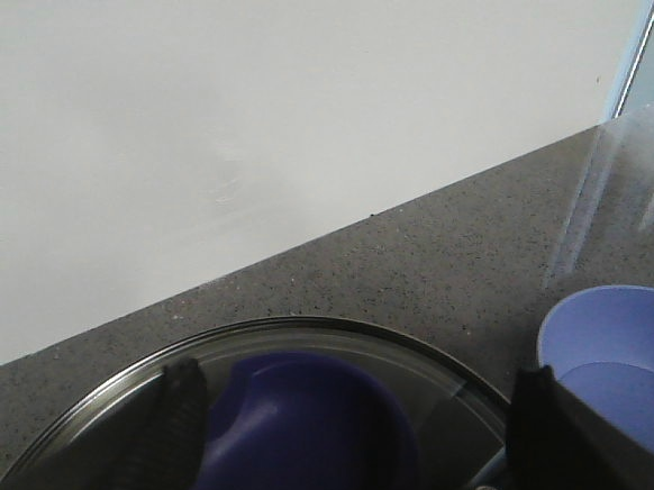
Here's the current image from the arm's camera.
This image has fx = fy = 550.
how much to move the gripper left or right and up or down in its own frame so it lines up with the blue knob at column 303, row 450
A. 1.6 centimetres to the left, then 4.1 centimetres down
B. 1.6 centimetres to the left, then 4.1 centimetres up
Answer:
A. 1.6 centimetres to the left, then 4.1 centimetres down
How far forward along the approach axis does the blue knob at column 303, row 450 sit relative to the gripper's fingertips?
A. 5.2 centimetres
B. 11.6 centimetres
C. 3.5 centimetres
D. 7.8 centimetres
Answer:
C. 3.5 centimetres
